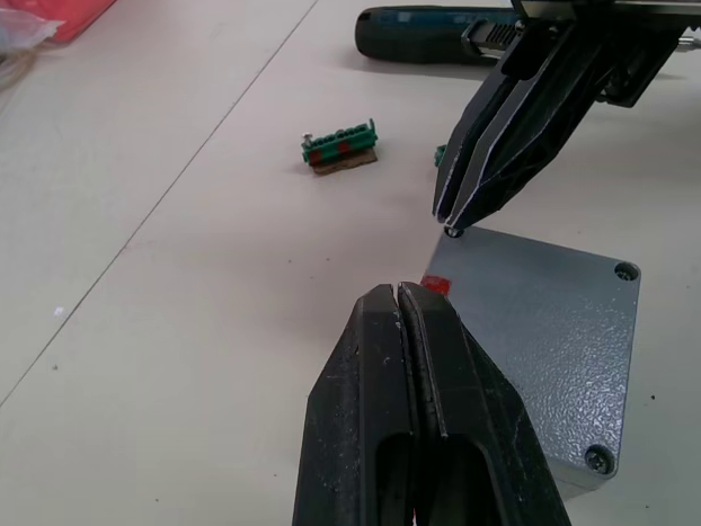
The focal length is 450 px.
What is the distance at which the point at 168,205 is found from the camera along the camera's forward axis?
29.5cm

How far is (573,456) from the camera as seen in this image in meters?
0.12

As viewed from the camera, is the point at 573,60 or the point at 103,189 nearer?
the point at 573,60

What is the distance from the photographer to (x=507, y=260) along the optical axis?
156 millimetres

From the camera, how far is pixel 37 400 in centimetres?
23.1

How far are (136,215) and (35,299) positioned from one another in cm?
7.9

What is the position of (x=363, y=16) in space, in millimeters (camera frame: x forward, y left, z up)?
(333, -10, 187)

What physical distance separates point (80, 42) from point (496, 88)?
482 mm

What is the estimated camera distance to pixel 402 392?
0.06 metres

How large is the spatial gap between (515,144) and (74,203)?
0.31m

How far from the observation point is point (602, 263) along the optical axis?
153 millimetres

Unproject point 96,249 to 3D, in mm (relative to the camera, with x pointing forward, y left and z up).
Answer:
(285, 165, 9)

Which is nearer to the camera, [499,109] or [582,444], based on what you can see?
[582,444]

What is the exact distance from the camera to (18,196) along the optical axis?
0.33 meters

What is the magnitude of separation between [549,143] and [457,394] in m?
0.11

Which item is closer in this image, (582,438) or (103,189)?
(582,438)

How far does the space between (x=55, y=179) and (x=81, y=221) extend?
2.48 inches

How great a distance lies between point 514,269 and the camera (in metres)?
0.15

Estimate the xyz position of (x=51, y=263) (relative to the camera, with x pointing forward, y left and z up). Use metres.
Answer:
(0.286, 0.195, 0.000)

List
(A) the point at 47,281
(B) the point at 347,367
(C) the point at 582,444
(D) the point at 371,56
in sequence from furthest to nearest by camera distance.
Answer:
(D) the point at 371,56
(A) the point at 47,281
(C) the point at 582,444
(B) the point at 347,367

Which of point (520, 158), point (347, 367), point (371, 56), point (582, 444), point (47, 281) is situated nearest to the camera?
point (347, 367)

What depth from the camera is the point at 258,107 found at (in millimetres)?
336

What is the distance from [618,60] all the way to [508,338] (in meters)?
0.10
